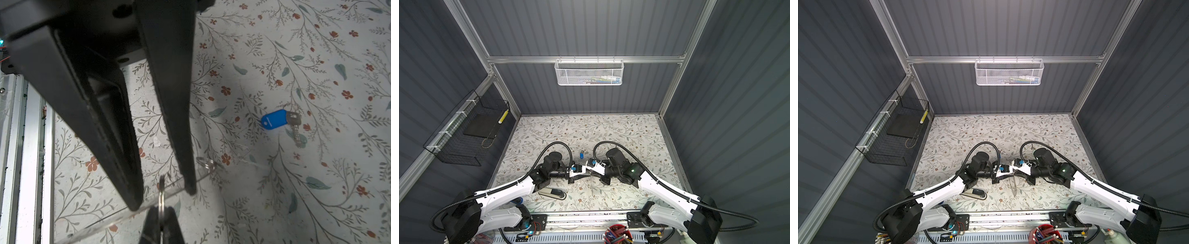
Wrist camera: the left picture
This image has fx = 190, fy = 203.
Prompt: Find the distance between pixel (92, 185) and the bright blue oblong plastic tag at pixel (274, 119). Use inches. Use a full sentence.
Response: The straight-line distance between pixel (92, 185) and the bright blue oblong plastic tag at pixel (274, 119) is 10.9 in.

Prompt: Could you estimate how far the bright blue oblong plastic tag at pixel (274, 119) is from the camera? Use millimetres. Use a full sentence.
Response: Looking through the camera, the bright blue oblong plastic tag at pixel (274, 119) is about 313 mm away.

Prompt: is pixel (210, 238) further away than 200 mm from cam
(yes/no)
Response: yes

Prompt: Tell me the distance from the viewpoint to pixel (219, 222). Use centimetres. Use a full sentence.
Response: The range from the camera to pixel (219, 222) is 25.0 cm.

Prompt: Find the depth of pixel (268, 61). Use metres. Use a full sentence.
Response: The depth of pixel (268, 61) is 0.356 m.

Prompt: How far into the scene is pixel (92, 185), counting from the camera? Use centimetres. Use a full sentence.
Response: From the lens, pixel (92, 185) is about 23.2 cm away.

